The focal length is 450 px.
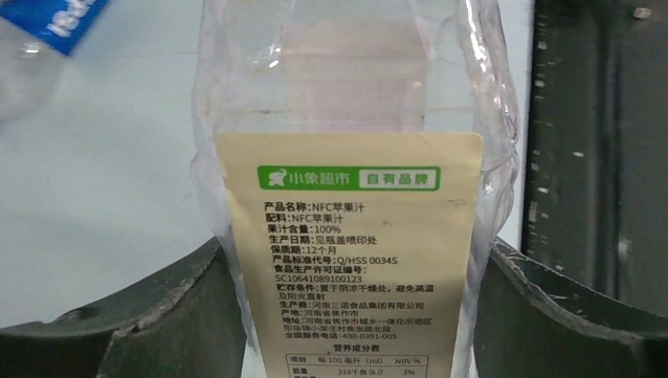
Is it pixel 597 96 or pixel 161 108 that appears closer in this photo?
pixel 597 96

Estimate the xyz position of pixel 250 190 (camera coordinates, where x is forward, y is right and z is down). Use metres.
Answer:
(0.092, -0.016, 0.000)

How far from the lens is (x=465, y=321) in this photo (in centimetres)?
11.2

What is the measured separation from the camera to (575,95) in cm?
32.5

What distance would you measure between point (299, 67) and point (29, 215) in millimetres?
349

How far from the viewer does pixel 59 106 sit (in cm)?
37.5

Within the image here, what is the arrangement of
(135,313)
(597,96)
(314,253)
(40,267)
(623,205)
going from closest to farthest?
(135,313) < (314,253) < (623,205) < (597,96) < (40,267)

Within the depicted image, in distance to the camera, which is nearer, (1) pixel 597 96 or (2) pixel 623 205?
(2) pixel 623 205

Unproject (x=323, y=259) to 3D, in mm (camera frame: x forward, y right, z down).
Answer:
(99, -2, 15)

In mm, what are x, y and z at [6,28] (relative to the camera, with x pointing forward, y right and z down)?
(341, -237, -117)

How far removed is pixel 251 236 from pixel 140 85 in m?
0.319

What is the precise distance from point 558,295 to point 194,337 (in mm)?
69

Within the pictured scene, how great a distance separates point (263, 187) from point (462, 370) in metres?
0.080

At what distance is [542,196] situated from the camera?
31.1 centimetres

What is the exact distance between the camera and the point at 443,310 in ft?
0.345

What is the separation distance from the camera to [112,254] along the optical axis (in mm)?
340

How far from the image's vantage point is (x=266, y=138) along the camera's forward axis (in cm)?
8.5

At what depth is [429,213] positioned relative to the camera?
3.55 inches

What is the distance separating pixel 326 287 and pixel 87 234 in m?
0.301

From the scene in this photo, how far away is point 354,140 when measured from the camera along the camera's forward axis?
8.3cm

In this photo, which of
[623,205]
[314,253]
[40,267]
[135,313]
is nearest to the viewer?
[135,313]

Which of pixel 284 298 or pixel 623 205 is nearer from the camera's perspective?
pixel 284 298

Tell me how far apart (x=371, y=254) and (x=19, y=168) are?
368mm
